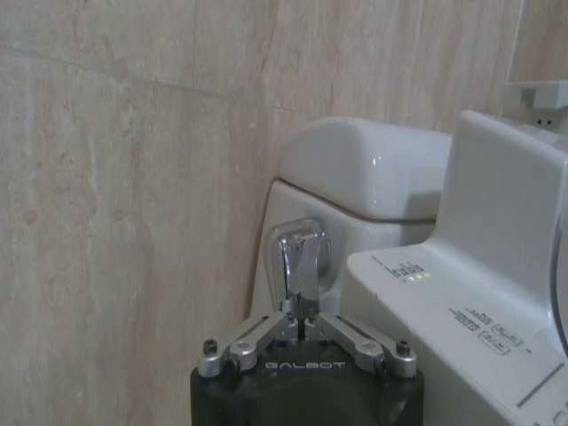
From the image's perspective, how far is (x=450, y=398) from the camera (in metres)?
0.120

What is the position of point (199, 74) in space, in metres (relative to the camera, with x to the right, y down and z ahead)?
(-0.096, -0.117, 0.314)

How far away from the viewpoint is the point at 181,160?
0.318 meters

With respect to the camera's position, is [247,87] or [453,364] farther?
[247,87]

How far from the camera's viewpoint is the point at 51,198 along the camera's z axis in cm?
26.4

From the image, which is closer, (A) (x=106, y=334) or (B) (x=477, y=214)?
(B) (x=477, y=214)

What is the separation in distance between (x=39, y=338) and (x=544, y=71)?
98.5 centimetres

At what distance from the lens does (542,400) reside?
110 millimetres

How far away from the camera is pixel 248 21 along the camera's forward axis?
33.3cm

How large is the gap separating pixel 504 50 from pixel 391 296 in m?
0.778

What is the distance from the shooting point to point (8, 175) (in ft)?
0.809

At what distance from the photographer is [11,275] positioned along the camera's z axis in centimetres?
25.8

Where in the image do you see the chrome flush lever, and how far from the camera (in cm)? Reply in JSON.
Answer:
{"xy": [300, 261], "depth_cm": 22.8}

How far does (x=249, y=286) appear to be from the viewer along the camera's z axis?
38.9 centimetres

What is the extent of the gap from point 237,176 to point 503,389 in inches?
11.73

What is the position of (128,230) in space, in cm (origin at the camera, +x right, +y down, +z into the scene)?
(-16.7, 1.0, 30.1)

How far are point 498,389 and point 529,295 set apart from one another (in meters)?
0.075

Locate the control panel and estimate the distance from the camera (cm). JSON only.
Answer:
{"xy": [461, 327], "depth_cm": 14.0}

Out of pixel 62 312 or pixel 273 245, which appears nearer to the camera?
pixel 273 245
